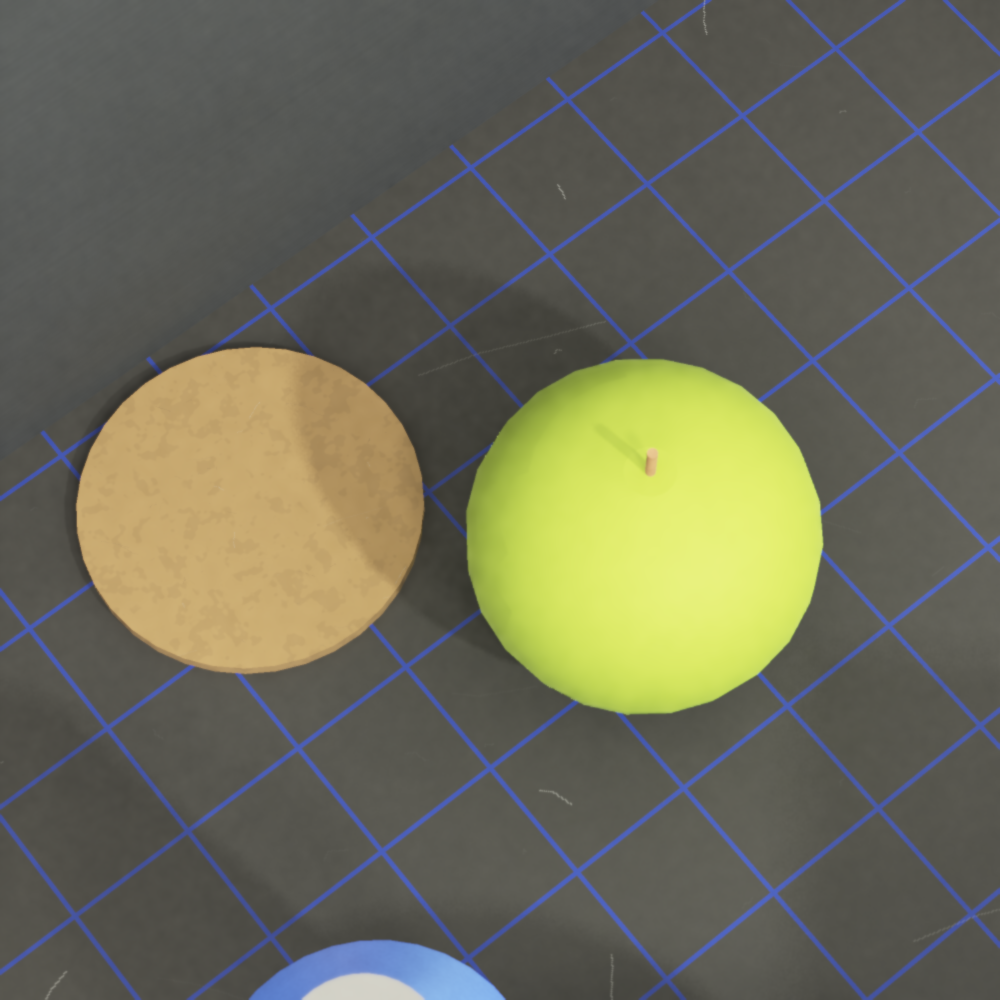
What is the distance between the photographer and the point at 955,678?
2.205 feet

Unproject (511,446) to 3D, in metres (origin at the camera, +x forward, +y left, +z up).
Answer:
(0.628, -0.003, 0.012)

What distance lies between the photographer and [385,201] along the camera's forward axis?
0.724 metres

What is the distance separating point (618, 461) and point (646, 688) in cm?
5.3

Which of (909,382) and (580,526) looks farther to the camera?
(909,382)

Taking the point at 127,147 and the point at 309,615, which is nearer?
the point at 127,147

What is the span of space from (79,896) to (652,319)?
205 mm

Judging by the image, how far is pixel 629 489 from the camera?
60.9cm

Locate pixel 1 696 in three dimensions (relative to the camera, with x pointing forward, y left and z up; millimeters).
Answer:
(672, 121, -48)

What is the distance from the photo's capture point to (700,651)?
0.615 m

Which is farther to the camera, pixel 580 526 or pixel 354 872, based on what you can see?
pixel 354 872

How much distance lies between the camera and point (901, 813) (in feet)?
2.162

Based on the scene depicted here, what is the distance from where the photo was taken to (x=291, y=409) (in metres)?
0.696

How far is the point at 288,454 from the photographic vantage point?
69.2cm

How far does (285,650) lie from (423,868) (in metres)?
0.063

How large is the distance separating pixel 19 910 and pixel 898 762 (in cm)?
21.2

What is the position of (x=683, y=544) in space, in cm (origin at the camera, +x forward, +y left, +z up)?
(60.6, -4.0, -1.0)

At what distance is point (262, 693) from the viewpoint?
0.672 metres

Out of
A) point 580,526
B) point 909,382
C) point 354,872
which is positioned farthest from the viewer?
point 909,382

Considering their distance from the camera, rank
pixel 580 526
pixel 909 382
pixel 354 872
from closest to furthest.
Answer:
1. pixel 580 526
2. pixel 354 872
3. pixel 909 382

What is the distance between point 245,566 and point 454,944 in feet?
0.352

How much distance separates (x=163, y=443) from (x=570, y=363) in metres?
0.105

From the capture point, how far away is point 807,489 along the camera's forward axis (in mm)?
630
